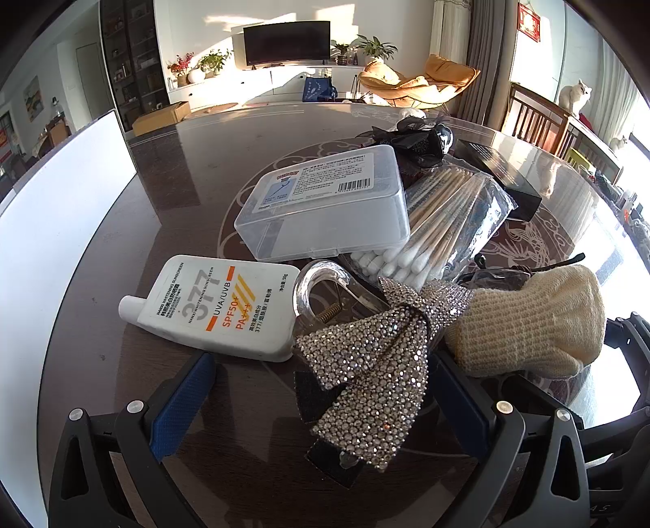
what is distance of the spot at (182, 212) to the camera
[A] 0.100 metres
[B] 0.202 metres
B
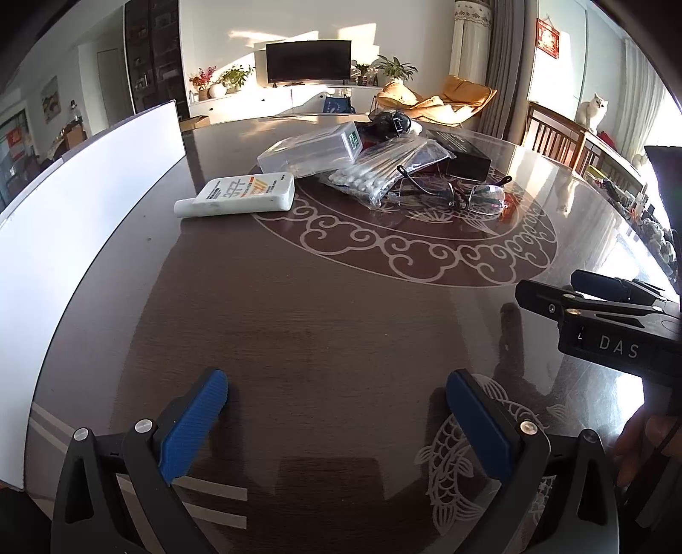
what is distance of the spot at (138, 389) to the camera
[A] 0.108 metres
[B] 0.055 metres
A
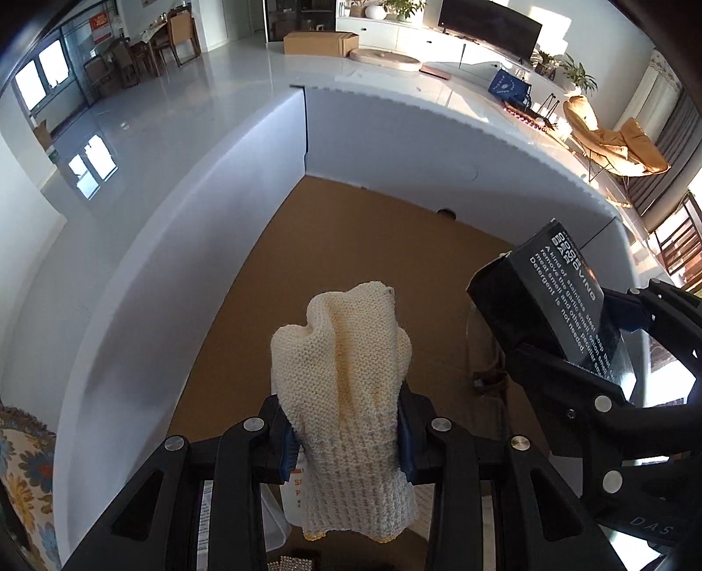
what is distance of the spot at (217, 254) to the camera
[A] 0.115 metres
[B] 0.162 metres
B
